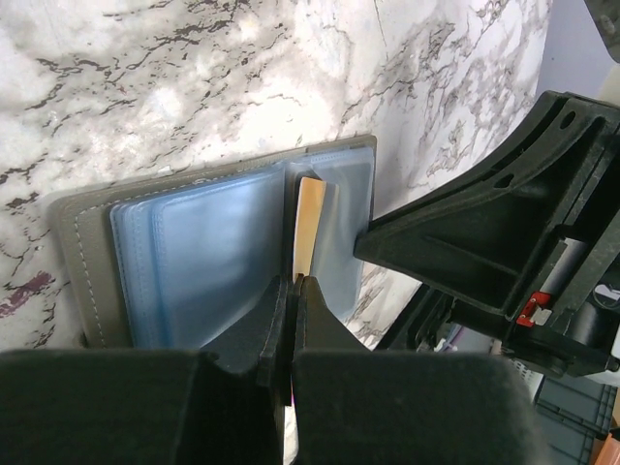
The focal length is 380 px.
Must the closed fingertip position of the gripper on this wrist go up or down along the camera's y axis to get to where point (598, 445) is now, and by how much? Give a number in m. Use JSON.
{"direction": "down", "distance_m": 1.071}

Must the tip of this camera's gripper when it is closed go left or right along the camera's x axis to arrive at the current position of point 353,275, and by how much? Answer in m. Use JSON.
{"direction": "right", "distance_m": 0.029}

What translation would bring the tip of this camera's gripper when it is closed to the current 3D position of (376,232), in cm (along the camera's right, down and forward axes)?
(4.0, -2.2, 5.1)

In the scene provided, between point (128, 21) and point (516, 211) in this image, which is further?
point (516, 211)

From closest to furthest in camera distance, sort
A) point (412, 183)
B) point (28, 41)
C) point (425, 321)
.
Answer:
point (28, 41)
point (412, 183)
point (425, 321)

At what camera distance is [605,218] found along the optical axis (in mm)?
158

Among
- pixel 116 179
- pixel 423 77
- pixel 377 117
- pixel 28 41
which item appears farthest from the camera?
pixel 423 77

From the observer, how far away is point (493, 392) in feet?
0.102

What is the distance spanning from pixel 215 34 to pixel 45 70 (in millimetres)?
52

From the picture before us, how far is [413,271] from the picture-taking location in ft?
0.660

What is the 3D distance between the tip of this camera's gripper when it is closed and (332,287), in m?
0.055

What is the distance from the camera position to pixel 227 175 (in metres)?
0.140

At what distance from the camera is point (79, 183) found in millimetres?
102

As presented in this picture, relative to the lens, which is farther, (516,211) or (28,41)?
(516,211)

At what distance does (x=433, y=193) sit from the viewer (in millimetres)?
200

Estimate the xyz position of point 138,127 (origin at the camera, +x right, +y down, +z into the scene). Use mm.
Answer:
(-51, -32, 110)

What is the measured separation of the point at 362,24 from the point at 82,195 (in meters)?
0.145

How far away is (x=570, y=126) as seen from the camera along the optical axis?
15.2 cm

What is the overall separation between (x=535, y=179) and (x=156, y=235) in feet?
0.510

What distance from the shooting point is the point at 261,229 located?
162 millimetres

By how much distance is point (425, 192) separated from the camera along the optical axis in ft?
0.984

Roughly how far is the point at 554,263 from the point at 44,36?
19.6 centimetres

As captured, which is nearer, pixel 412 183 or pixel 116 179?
pixel 116 179

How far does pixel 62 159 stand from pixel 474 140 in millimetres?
350

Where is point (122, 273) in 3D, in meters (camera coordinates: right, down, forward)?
(-0.061, 0.012, 0.121)

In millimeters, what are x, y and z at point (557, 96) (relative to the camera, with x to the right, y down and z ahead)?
(110, -64, 170)
